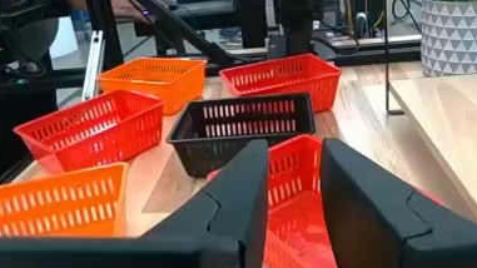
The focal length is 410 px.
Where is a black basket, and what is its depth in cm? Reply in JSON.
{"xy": [219, 123], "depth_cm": 54.8}
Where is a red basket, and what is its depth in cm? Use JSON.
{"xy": [297, 258], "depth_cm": 24.8}
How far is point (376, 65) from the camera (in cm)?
77.4
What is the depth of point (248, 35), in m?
1.20
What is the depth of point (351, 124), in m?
0.55
